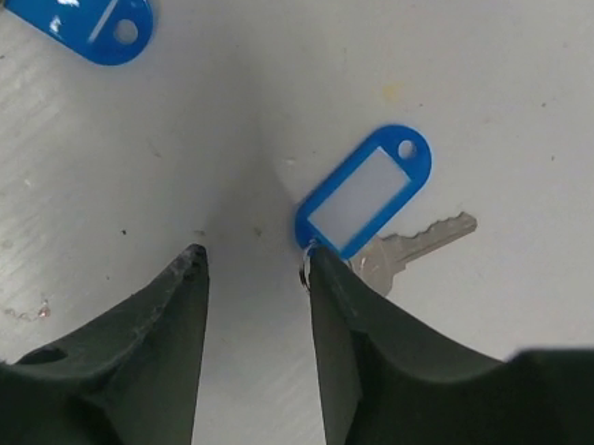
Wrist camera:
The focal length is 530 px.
<question>Is it more than 28 centimetres from the camera to pixel (407, 175)?
1) Yes 2) No</question>
<answer>2</answer>
<question>Measure pixel (518, 116) to pixel (277, 257), straight line.
1) 2.9 centimetres 2) 5.1 centimetres 3) 8.9 centimetres</question>
<answer>3</answer>
<question>please estimate depth for pixel (399, 7)
1) 30.2 centimetres 2) 15.1 centimetres 3) 60.5 centimetres</question>
<answer>2</answer>
<question>Could you check which is nearer to the camera, pixel (495, 268) or pixel (277, 257)?
1) pixel (495, 268) 2) pixel (277, 257)</question>
<answer>2</answer>
<question>How far is pixel (365, 432) from where the picture was taken?
1) 7.4 centimetres 2) 13.8 centimetres 3) 3.9 centimetres</question>
<answer>1</answer>
<question>What's the distance from my viewpoint to pixel (544, 82)?
1) 6.7 centimetres 2) 4.2 centimetres 3) 10.7 centimetres 4) 17.2 centimetres</question>
<answer>4</answer>
